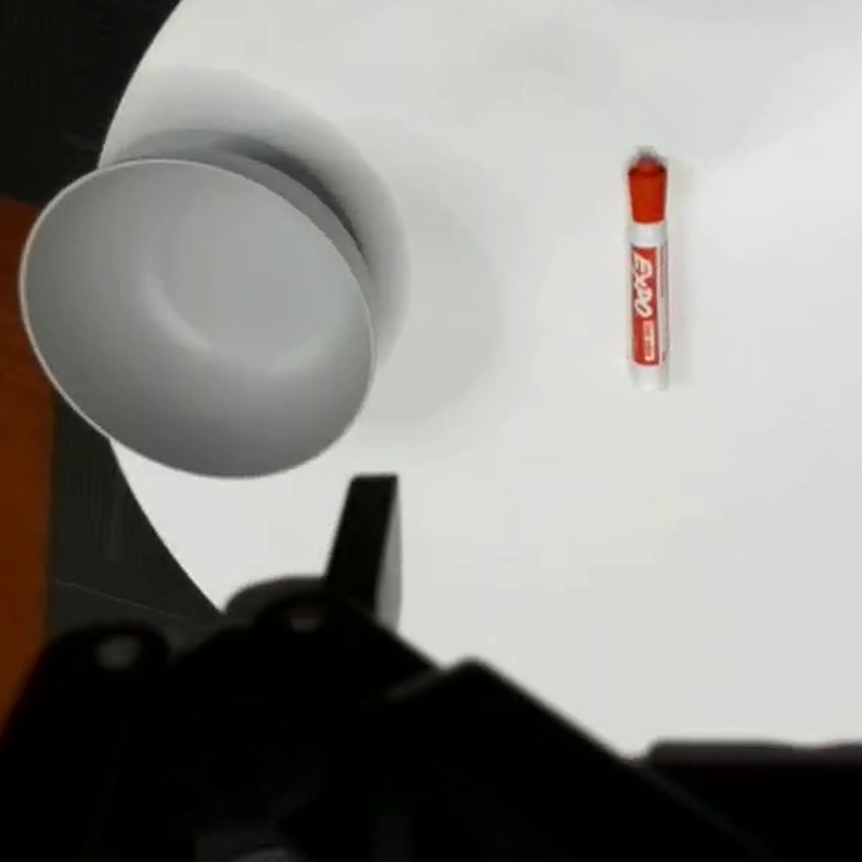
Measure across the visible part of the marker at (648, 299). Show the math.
Actual span: about 12.3 cm
Opposite edges: (647, 151), (649, 388)
Span in the image = sqrt((649 - 647)^2 + (388 - 151)^2) = 237 px
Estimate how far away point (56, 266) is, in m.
0.483
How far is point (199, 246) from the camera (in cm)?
52.1
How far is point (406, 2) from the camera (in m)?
0.459
